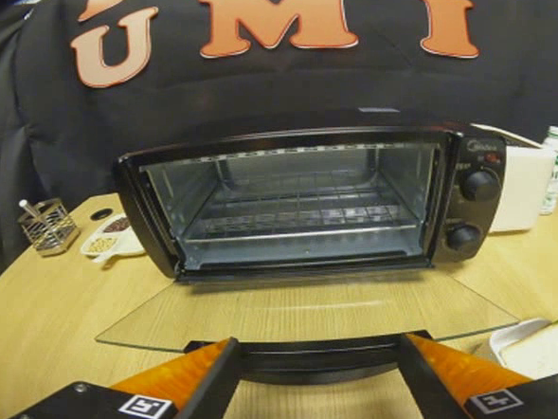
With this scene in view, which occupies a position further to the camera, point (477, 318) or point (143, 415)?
point (477, 318)

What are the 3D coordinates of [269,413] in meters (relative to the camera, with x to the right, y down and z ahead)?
(-0.013, 0.171, 0.176)

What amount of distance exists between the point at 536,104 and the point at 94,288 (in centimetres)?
113.5

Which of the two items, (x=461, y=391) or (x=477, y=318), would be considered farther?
(x=477, y=318)

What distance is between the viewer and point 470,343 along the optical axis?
0.204 meters

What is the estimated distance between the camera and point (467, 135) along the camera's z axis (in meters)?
0.209

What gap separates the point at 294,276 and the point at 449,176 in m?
0.183

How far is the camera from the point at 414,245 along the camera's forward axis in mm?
297

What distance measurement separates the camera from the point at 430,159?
0.788ft

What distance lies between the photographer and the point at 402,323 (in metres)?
0.246

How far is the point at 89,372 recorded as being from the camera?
8.70 inches

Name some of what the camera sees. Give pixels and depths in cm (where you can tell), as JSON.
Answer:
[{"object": "round wooden table", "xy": [26, 328]}, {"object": "white box", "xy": [523, 187], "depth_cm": 29.6}, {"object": "dark door handle", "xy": [315, 368]}, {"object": "white plate", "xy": [511, 336]}, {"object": "black toaster oven", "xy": [310, 201]}, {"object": "small wire basket", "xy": [47, 225]}]

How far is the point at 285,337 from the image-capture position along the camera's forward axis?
0.822 ft

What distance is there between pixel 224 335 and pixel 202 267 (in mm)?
86

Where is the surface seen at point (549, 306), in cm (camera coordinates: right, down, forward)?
(29.0, 11.6, 21.4)

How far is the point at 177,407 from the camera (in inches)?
3.01

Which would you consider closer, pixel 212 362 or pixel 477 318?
pixel 212 362

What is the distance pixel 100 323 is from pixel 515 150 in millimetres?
547
